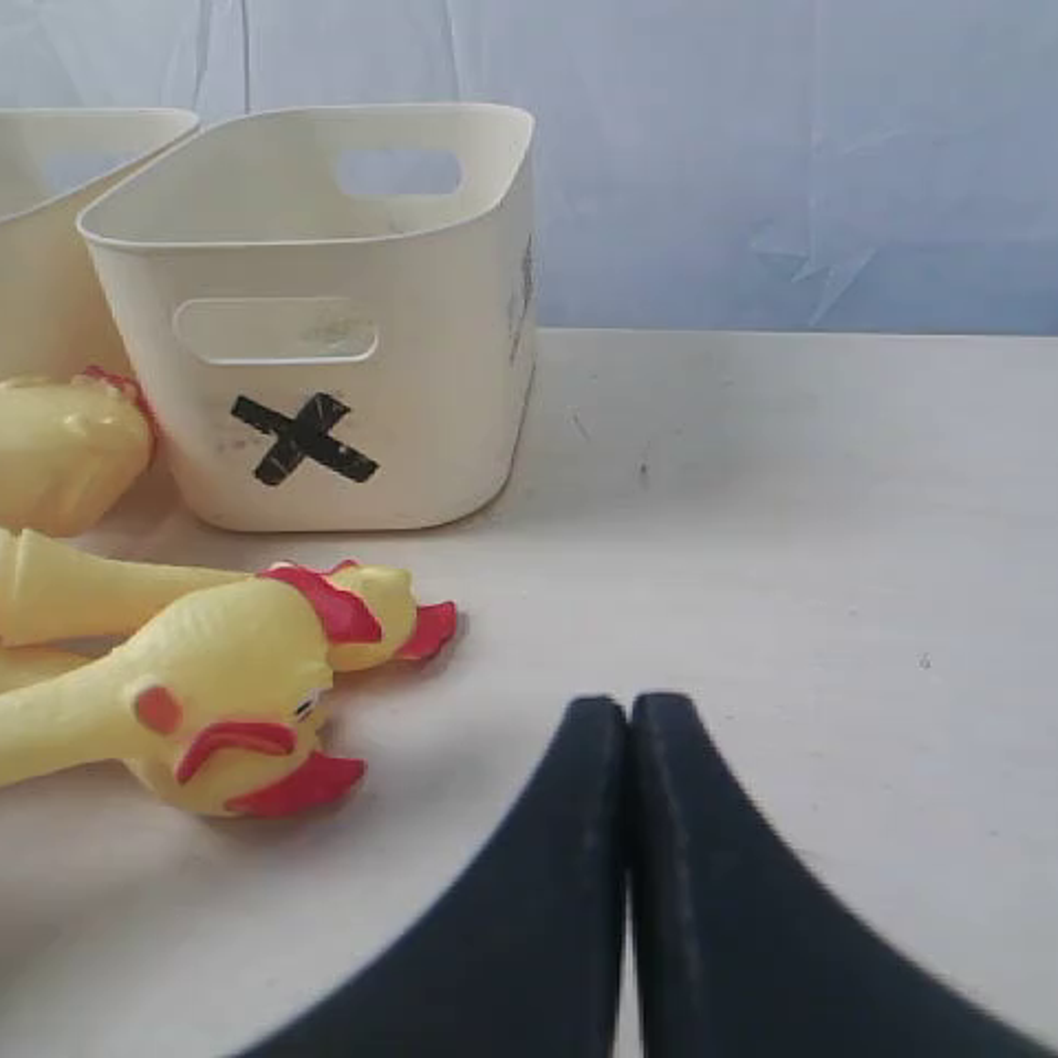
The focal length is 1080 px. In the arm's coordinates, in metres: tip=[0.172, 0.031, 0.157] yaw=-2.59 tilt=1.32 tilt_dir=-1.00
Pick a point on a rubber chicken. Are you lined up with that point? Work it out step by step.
Rubber chicken: pixel (203, 704)
Spot straight below the gripper: below the picture
Error right in the picture ≈ -0.132 m
Error up in the picture ≈ 0.150 m
Picture right, in the arm's axes = (cos(yaw), sin(yaw)) = (cos(-2.59), sin(-2.59)) = (-0.852, -0.524)
Picture up, in the arm's axes = (-sin(yaw), cos(yaw)) = (0.524, -0.852)
Move = error right × picture right + error up × picture up = -0.132 × (-0.852, -0.524) + 0.150 × (0.524, -0.852) = (0.191, -0.059) m
New position = tip + move = (0.172, 0.031) + (0.191, -0.059) = (0.363, -0.028) m
Distance to move = √(0.191² + (-0.059)²) = 0.200 m
Lined up (within 0.02 m)? 0.200 ≥ 0.02, so no
